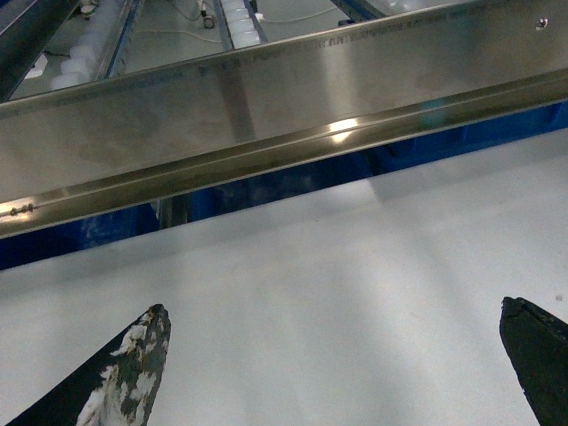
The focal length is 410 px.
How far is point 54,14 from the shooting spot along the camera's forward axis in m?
0.504

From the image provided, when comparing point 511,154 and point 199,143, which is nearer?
point 199,143

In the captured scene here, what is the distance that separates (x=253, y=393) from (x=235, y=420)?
0.070 feet

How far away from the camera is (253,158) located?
0.308 metres

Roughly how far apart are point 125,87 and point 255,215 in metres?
0.176

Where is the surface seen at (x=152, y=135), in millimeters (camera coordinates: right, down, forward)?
(-87, -52, 275)

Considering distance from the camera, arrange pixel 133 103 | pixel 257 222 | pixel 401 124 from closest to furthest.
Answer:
pixel 133 103 < pixel 401 124 < pixel 257 222

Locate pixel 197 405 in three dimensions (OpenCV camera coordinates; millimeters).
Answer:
(-62, 138, 287)

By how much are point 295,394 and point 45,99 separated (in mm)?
249

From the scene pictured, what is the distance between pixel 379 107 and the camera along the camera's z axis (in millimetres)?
301

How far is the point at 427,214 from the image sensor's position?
372mm

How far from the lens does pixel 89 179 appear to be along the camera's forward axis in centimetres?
28.8

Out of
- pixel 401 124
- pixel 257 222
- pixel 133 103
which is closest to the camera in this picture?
pixel 133 103

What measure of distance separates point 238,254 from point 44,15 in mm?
370

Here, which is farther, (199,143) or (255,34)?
(255,34)

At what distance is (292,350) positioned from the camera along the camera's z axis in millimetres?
305

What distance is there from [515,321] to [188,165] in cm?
24.8

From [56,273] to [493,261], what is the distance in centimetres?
38.8

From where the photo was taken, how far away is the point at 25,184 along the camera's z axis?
0.281 m

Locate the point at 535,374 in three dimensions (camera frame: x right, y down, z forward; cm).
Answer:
(5.6, 3.6, 8.5)

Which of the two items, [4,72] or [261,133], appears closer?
[261,133]

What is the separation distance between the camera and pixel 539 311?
0.086m

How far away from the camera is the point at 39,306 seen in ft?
1.169
